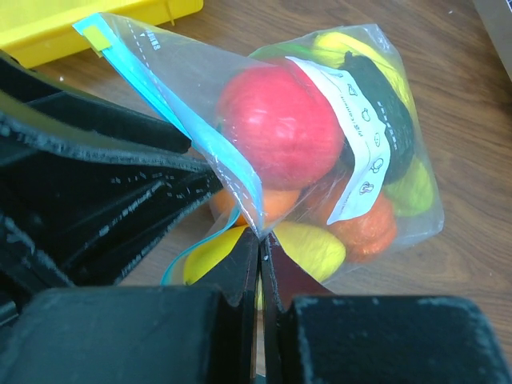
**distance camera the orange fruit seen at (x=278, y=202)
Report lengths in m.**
0.161 m.

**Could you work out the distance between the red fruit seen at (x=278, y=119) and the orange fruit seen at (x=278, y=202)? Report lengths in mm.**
42 mm.

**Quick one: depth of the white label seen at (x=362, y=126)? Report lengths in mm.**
183 mm.

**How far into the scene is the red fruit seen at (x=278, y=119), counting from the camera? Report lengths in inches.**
6.3 in.

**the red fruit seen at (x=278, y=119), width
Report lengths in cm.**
7.2 cm.

